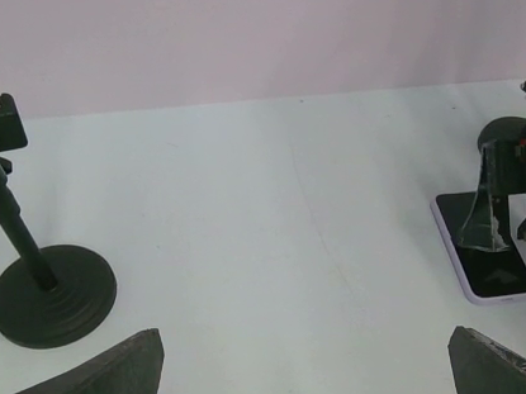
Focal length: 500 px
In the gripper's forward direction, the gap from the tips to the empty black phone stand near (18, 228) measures 199 millimeters.
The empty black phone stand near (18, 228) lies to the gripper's left.
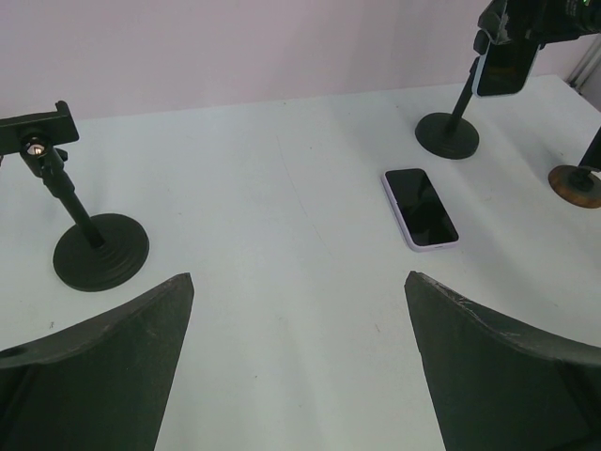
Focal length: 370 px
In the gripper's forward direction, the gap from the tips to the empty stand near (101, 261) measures 172 millimeters.
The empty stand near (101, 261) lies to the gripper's left.
